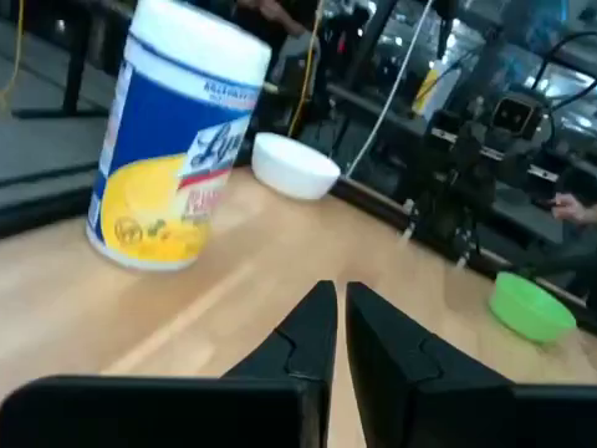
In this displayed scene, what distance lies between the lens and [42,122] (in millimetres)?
2451

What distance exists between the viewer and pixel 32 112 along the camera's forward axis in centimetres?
248.8

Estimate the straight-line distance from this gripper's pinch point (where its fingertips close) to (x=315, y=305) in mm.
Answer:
23

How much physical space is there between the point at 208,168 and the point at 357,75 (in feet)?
3.42

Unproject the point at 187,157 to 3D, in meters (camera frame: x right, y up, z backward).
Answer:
(-0.086, 0.051, -0.312)

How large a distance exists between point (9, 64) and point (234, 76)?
364.1 centimetres

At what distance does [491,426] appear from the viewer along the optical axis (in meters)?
0.04

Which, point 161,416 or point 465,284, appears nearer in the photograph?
point 161,416

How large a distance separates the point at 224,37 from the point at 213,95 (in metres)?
0.04

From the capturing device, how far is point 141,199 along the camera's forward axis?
321 mm

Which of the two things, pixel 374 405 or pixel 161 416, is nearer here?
pixel 161 416

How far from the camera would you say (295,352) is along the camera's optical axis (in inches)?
2.58

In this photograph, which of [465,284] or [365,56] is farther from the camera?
[365,56]

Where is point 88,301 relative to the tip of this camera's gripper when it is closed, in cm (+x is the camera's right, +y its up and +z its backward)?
(-16.8, -3.8, -19.1)

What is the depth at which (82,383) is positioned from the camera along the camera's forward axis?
3.5cm

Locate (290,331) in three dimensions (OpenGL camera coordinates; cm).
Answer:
(-0.1, -2.0, -7.4)

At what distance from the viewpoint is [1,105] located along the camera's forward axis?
94.59 inches

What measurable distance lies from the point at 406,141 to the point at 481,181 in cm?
49.1

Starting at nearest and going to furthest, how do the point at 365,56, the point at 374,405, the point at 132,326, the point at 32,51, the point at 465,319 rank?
the point at 374,405 → the point at 132,326 → the point at 465,319 → the point at 365,56 → the point at 32,51

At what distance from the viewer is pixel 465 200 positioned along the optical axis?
0.71 metres

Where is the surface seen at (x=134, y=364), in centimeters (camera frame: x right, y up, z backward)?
(-11.0, -9.4, -27.0)

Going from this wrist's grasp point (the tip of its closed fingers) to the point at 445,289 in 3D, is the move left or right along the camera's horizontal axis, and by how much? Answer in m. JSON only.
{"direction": "right", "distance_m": 0.211}

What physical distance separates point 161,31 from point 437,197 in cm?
57.6

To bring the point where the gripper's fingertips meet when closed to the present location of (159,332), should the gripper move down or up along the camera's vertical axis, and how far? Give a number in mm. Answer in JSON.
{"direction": "down", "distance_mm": 62}

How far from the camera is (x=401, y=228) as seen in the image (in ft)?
2.45

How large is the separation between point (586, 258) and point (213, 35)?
0.71 meters

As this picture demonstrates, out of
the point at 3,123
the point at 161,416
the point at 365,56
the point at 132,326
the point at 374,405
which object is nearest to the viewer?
the point at 161,416
